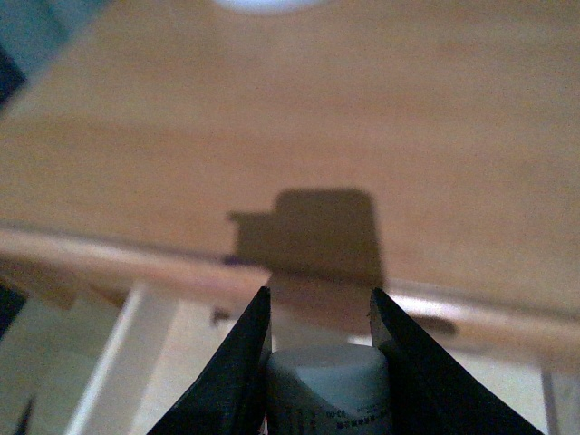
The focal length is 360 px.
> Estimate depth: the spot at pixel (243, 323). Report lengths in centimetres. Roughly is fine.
8
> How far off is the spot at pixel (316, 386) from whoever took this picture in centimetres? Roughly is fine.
7
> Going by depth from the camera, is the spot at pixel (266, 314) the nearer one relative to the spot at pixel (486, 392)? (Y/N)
N
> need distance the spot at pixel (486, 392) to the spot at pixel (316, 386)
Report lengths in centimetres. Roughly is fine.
3
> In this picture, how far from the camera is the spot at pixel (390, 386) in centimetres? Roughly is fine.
8
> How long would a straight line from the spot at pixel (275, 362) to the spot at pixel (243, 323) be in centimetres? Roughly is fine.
1
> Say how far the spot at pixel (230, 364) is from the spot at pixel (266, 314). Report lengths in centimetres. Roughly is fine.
2
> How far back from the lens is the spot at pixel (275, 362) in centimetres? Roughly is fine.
8
